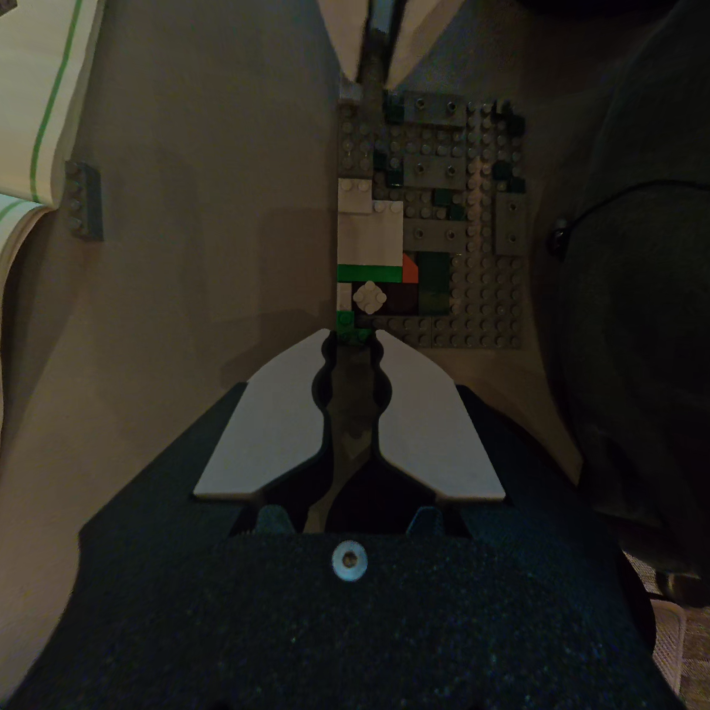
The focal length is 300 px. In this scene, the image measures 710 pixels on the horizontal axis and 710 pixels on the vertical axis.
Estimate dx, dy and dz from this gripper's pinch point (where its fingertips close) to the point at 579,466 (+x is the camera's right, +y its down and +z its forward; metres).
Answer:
(0.127, 0.072, 0.023)

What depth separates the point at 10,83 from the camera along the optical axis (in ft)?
0.432

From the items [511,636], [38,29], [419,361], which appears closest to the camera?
[511,636]

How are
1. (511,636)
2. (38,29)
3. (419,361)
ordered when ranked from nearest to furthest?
(511,636) < (419,361) < (38,29)

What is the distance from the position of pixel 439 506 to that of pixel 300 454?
33 mm

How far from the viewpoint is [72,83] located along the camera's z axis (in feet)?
0.440

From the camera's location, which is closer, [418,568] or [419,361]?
[418,568]

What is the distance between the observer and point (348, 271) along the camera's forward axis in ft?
0.482

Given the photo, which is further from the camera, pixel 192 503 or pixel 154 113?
pixel 154 113

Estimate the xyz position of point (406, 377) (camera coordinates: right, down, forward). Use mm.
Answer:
(17, 7, 98)

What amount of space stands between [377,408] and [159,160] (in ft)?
0.528

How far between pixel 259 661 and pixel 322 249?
0.147 m

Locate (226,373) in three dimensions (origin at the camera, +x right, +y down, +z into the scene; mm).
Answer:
(-64, 9, 147)

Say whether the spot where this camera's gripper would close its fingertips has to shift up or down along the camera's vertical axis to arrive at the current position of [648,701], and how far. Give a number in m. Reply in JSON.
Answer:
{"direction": "down", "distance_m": 0.055}

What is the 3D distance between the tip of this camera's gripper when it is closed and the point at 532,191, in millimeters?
128

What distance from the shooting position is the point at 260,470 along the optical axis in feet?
0.221

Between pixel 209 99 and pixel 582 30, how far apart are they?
20.4cm

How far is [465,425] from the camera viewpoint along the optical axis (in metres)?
0.080

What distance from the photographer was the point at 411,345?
15.7 cm

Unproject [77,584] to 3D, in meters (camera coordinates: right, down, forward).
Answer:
(-0.046, 0.038, 0.049)

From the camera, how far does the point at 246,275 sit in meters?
0.148

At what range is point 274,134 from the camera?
0.148 metres

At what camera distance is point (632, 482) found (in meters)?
0.151

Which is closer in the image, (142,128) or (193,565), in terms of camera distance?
(193,565)

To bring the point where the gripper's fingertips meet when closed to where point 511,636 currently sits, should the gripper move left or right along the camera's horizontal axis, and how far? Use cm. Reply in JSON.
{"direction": "right", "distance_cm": 2.3}

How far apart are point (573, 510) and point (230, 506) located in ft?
0.230

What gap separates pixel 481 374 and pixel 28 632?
0.820 ft
